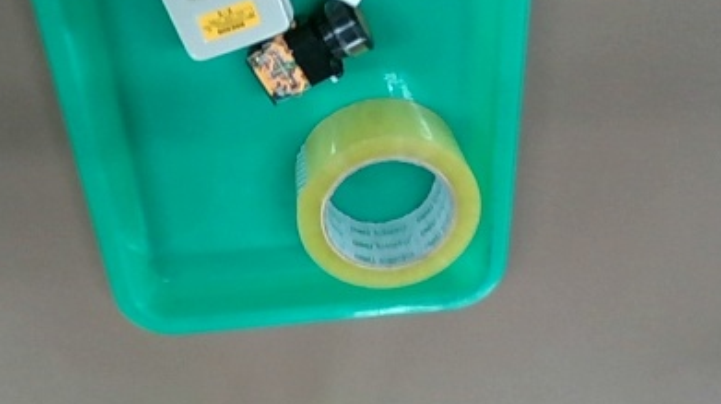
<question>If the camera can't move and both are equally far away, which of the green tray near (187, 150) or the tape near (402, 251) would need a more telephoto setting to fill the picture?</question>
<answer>The tape</answer>
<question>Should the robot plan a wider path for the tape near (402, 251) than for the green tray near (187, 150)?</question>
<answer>No</answer>
